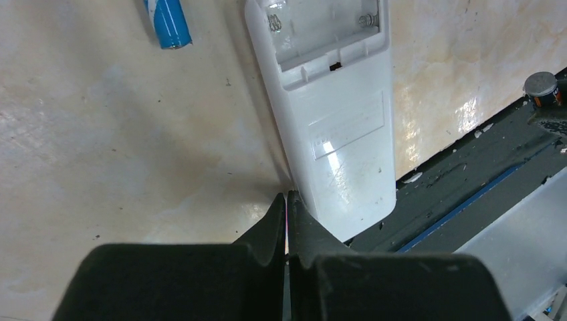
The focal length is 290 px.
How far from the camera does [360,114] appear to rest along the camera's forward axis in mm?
127

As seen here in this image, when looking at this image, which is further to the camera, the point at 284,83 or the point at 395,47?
the point at 395,47

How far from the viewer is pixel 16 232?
0.105 meters

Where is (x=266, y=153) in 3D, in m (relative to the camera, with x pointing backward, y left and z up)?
(-0.136, 0.010, 0.003)

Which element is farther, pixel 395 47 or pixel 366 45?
pixel 395 47

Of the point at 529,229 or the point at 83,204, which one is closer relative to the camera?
the point at 83,204

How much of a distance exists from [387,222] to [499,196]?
0.125m

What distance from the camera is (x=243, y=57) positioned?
0.364ft

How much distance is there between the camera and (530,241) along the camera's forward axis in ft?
1.128

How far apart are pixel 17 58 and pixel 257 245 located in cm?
8.9

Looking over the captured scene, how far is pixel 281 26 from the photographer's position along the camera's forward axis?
10.6cm

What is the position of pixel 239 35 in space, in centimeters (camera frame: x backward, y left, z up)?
(-10.7, 1.8, 4.6)

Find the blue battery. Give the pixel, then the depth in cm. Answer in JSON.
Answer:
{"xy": [167, 20], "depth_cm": 8.7}

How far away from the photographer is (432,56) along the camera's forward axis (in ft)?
0.498

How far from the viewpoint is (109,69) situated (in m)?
0.094

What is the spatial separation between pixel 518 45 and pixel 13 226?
27.2 centimetres

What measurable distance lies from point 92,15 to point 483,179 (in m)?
0.268

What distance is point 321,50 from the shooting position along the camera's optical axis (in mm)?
113
